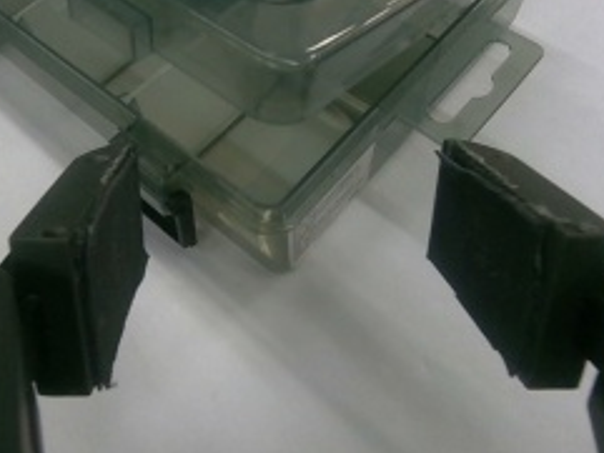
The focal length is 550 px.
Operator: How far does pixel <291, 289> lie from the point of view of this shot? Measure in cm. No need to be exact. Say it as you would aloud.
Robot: Fifteen centimetres
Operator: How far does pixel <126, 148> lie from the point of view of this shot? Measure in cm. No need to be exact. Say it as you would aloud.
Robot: Ten centimetres
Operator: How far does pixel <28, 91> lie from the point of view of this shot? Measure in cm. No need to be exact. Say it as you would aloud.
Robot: Eighteen centimetres
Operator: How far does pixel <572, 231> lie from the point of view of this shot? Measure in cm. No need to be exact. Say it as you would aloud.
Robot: Eight centimetres
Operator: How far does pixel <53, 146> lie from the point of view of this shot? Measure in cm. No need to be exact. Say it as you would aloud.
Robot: Seventeen centimetres
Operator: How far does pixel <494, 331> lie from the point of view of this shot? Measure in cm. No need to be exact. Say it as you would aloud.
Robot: Nine centimetres
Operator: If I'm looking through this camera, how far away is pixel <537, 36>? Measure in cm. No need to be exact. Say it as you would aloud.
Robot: Nineteen centimetres
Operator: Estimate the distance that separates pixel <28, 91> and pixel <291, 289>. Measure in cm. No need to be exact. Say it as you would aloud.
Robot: Twelve centimetres
